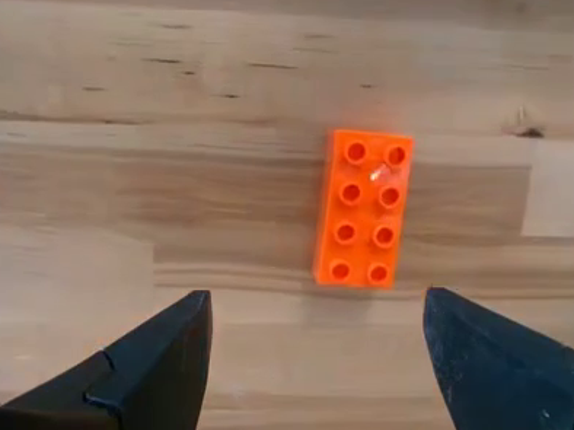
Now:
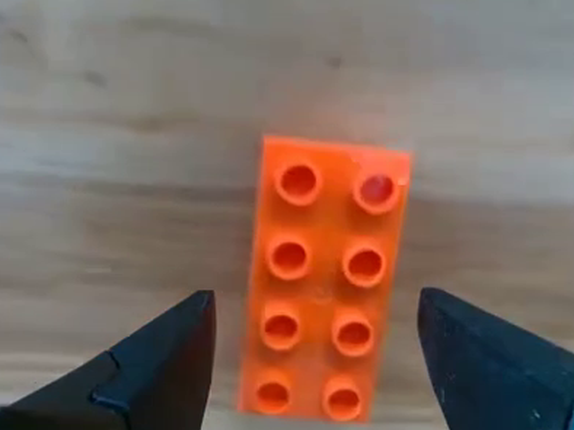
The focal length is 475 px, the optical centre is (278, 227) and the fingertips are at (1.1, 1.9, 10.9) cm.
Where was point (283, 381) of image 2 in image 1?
[346, 262]
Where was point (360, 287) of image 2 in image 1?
[387, 209]
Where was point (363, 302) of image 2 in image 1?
[389, 217]
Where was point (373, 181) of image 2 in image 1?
[394, 152]
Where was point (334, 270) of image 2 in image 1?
[374, 199]
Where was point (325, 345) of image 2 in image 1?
[369, 242]
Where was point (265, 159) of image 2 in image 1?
[337, 140]
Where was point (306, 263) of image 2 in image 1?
[360, 196]
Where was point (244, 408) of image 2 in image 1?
[322, 280]
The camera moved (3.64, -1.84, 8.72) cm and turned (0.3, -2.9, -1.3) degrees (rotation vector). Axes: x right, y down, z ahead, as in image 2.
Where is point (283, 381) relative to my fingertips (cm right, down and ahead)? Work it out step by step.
Match in image 1: (346, 262)
Lens distortion: small
Without the rotation = (346, 262) rotated by (-0.3, 2.9, 1.3) degrees = (370, 267)
Shift in y = 267 - 381 = -114 px
Pixels from centre = 267 - 227 = 40 px
Depth = (focal length · move down - pixels from centre · move ahead) / shift = (475 · (-1.84) - 40 · 8.72) / (-114) = (-874 - 348.8) / (-114) = -1222.8 / (-114) = 10.7 cm
Right of the camera = (x - centre x) · depth / focal length = (283 - 278) · 10.7 / 475 = 0.1 cm
Down from the camera = (y - centre y) · depth / focal length = (381 - 227) · 10.7 / 475 = 3.5 cm
Offset = (right, down, depth) - fingertips = (0.1, 3.5, 10.7) - (1.1, 1.9, 10.9) = (-1.0, 1.6, -0.2) cm
Would the fingertips close on that exact spot? maybe
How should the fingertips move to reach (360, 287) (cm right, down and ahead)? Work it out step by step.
Match in image 1: (387, 209)
Lens distortion: small
Without the rotation = (387, 209) rotated by (-0.3, 2.9, 1.3) degrees = (413, 214)
Shift in y = 214 - 287 = -73 px
Pixels from centre = 214 - 227 = -13 px
Depth = (focal length · move down - pixels from centre · move ahead) / shift = (475 · (-1.84) - (-13) · 8.72) / (-73) = (-874 - (-113.36)) / (-73) = -760.64 / (-73) = 10.4 cm
Right of the camera = (x - centre x) · depth / focal length = (360 - 278) · 10.4 / 475 = 1.8 cm
Down from the camera = (y - centre y) · depth / focal length = (287 - 227) · 10.4 / 475 = 1.3 cm
Offset = (right, down, depth) - fingertips = (1.8, 1.3, 10.4) - (1.1, 1.9, 10.9) = (0.7, -0.6, -0.5) cm
Would the fingertips close on that exact spot? yes
